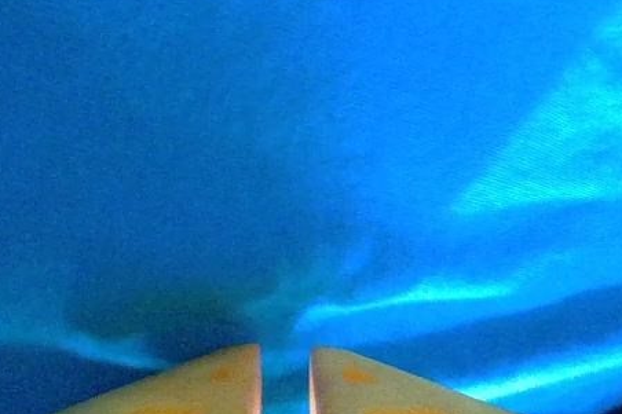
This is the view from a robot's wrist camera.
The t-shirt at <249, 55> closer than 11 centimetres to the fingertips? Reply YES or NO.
YES
